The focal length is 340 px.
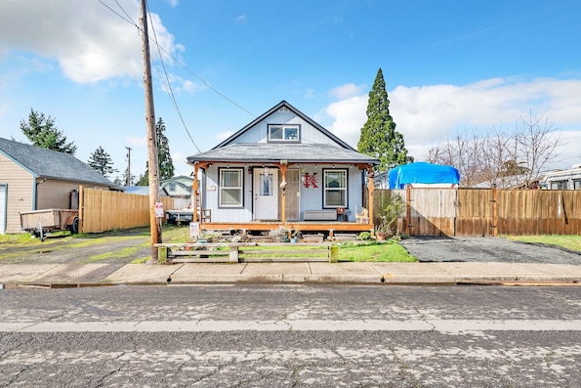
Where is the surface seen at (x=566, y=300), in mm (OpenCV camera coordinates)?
(5121, 1972, 6332)

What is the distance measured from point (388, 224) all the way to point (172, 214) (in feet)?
60.3

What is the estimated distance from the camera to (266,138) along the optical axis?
684 inches

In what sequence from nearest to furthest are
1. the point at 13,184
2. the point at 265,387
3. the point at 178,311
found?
the point at 265,387 < the point at 178,311 < the point at 13,184

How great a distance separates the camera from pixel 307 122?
17454mm

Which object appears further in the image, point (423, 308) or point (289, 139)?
point (289, 139)

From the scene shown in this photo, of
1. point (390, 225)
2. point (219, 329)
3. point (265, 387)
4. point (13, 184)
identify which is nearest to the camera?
point (265, 387)

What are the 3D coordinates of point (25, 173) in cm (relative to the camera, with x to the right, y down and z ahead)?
(-1401, -109, 1790)

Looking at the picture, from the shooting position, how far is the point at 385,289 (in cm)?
711

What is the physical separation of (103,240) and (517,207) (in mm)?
18649

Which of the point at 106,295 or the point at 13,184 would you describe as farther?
the point at 13,184

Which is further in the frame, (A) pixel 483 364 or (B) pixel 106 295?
(B) pixel 106 295

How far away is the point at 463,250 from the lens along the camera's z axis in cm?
1142

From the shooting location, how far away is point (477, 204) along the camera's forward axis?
50.9 ft

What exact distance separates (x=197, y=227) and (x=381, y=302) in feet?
21.7

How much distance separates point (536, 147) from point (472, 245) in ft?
44.9

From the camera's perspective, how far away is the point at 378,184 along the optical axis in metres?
25.5

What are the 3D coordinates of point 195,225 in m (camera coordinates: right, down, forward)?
(-3.00, 0.99, 10.74)

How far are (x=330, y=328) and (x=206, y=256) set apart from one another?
6.06 m

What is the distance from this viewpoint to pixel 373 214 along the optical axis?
1506 cm

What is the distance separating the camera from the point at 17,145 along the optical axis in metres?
20.0

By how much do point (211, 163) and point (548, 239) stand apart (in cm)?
1422

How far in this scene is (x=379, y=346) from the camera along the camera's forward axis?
13.4 ft
